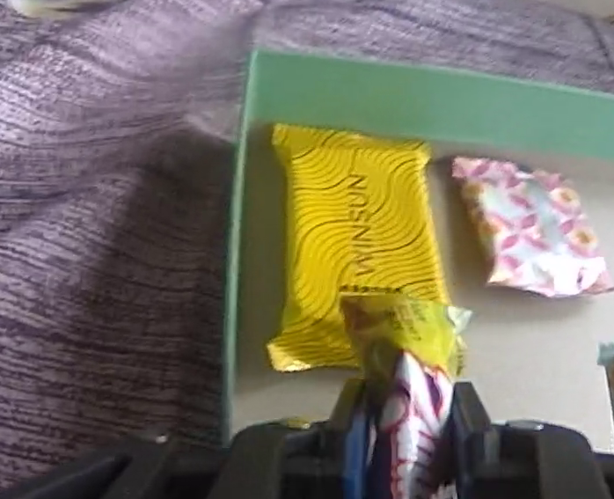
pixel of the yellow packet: x=356, y=237
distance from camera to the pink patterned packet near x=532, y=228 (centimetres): 27.6
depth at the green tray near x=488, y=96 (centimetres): 27.8
